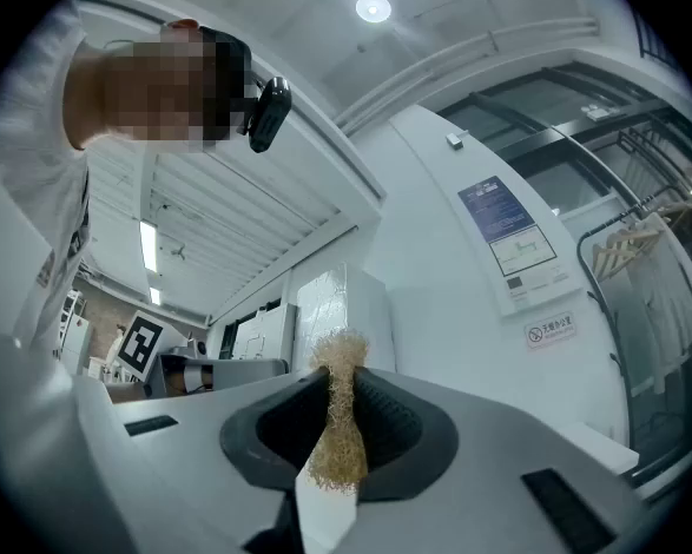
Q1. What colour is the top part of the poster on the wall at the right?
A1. Dark blue

Q2. Work out whether the surface at (x=234, y=248) or the surface at (x=503, y=218) is the more distant one.
A2. The surface at (x=234, y=248).

Q3. What depth would a depth sensor at the camera report for the scrubber at pixel (x=340, y=421)?
A3. About 9.4 centimeters.

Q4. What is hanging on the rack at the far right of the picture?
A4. Clothes hangers are hanging on the rack.

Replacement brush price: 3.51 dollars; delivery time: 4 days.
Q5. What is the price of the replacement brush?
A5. 3.51 dollars

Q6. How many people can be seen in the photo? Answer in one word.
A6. One

